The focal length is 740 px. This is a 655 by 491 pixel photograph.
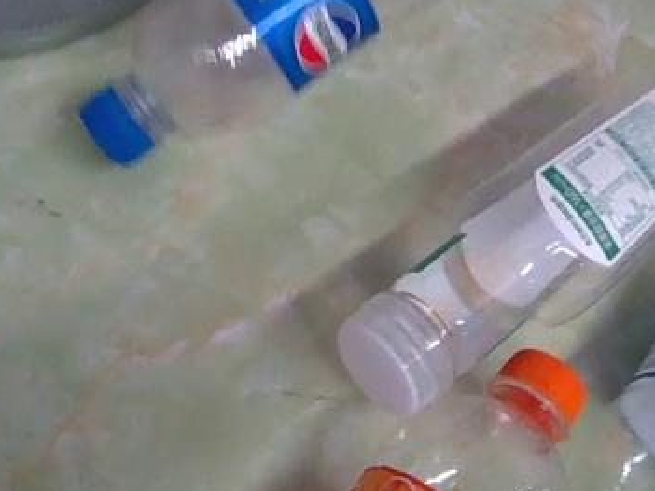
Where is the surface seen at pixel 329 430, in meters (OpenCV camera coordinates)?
(0.001, 0.067, 0.270)

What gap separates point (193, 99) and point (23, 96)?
7.8 centimetres

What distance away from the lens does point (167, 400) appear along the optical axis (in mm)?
260

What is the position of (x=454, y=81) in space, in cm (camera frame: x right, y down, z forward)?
(6.4, -8.2, 36.2)

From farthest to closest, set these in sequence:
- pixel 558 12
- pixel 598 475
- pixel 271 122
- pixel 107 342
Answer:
pixel 558 12 → pixel 271 122 → pixel 598 475 → pixel 107 342

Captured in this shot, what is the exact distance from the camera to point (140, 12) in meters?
0.33

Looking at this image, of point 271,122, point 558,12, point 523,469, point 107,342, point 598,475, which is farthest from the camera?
point 558,12

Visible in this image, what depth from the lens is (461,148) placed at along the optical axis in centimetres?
34.4

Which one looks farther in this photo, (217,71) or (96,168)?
(96,168)

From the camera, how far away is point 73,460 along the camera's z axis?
0.24m

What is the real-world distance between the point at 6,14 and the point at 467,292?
0.21 meters

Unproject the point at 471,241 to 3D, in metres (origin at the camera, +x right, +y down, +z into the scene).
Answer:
(0.052, -0.002, 0.267)

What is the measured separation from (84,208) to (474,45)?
0.21m

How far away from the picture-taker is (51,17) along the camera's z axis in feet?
0.98

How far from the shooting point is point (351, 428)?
27.2 cm

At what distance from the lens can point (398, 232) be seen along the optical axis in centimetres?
31.5

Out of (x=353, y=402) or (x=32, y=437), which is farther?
(x=353, y=402)

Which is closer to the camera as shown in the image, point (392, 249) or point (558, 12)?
point (392, 249)

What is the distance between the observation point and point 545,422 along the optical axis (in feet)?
0.81

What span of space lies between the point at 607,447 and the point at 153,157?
8.52 inches

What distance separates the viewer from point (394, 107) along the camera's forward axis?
1.133 ft

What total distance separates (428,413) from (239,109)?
13.5 cm

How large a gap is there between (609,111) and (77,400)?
0.23 meters
